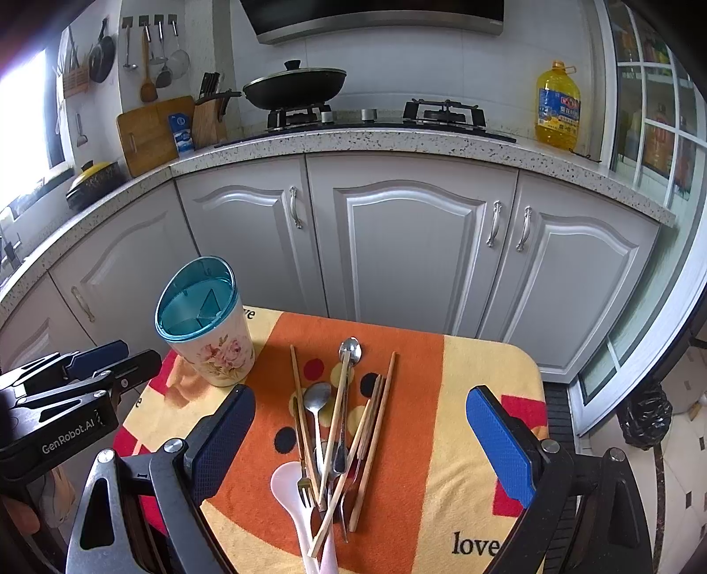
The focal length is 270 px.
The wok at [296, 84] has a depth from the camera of 534 mm.
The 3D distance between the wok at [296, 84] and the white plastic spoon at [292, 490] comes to 869 mm.
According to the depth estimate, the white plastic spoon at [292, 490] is 241 mm from the camera.
